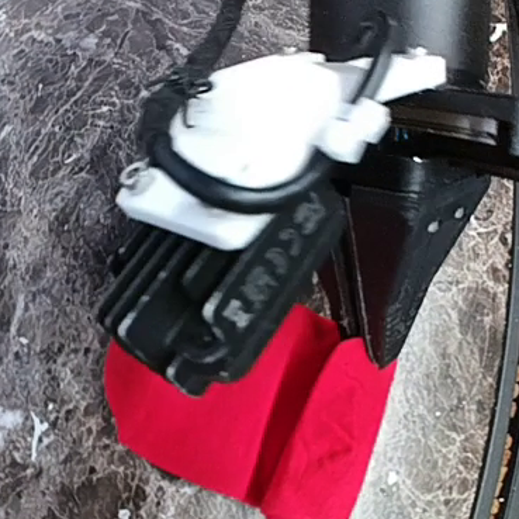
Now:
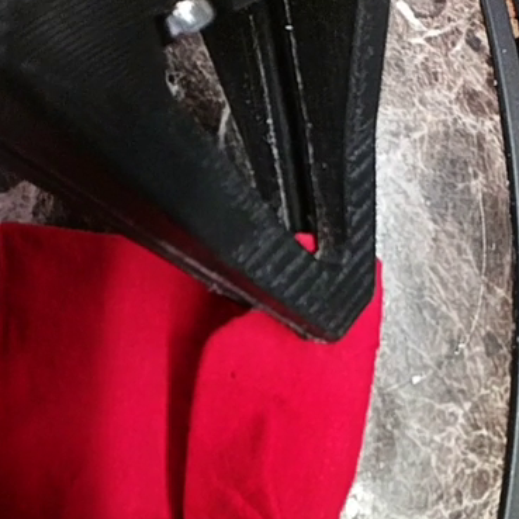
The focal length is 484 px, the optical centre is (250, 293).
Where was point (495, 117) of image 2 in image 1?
[505, 285]
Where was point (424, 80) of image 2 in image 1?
[471, 256]
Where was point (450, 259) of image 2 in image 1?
[466, 355]
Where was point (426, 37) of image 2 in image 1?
[478, 232]
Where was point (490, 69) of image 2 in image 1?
[508, 257]
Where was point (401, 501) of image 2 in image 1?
[418, 482]
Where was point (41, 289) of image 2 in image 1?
hidden
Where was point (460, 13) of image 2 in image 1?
[500, 220]
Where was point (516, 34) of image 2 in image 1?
out of view
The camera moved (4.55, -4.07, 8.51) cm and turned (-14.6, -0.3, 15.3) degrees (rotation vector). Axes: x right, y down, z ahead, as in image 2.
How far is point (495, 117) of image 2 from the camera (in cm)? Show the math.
Same point in image 1: (505, 285)
Lens distortion: too large to triangulate
Depth ≈ 11.7 cm
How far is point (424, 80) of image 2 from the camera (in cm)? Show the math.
Same point in image 1: (471, 256)
Lens distortion: too large to triangulate
Depth ≈ 11.6 cm
